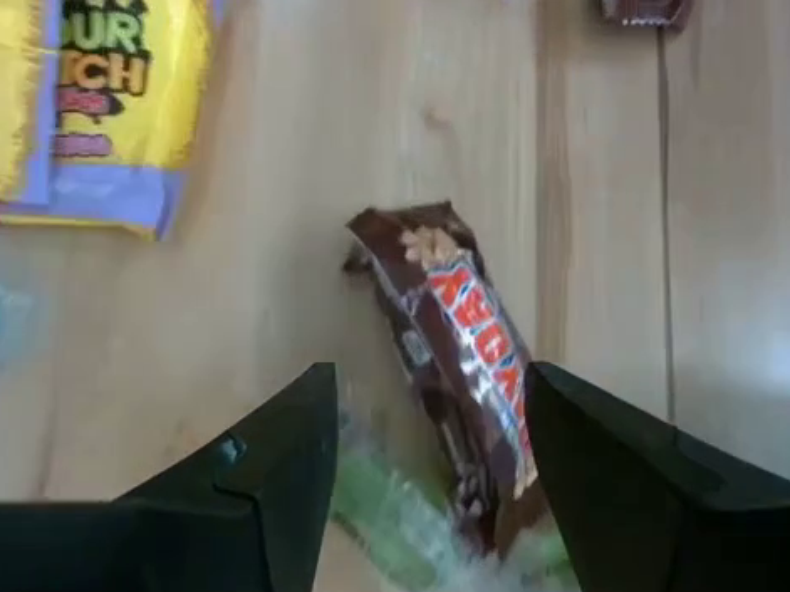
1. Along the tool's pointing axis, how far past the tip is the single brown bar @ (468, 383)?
2.5 centimeters
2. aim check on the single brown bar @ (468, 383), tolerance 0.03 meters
Yes
